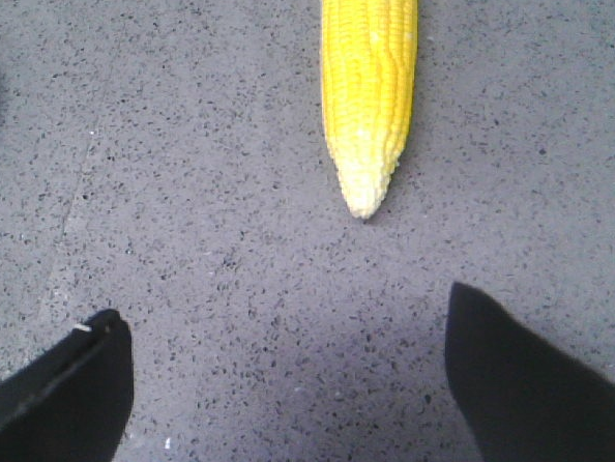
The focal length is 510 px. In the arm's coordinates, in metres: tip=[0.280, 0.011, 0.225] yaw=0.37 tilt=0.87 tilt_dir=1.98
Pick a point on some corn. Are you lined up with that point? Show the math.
Corn: at (370, 1)
Going straight down, the gripper lands at: (308, 407)
Error right in the image ≈ 0.038 m
Error up in the image ≈ 0.178 m
Image right, in the arm's axes = (cos(yaw), sin(yaw)) = (cos(0.37), sin(0.37)) = (0.932, 0.362)
Image up, in the arm's axes = (-sin(yaw), cos(yaw)) = (-0.362, 0.932)
Move = error right × image right + error up × image up = 0.038 × (0.932, 0.362) + 0.178 × (-0.362, 0.932) = (-0.029, 0.180) m
Goal = tip + move = (0.280, 0.011) + (-0.029, 0.180) = (0.251, 0.191) m
Distance to move = √((-0.029)² + 0.180²) = 0.182 m
Lined up (within 0.02 m)? 0.182 ≥ 0.02, so no
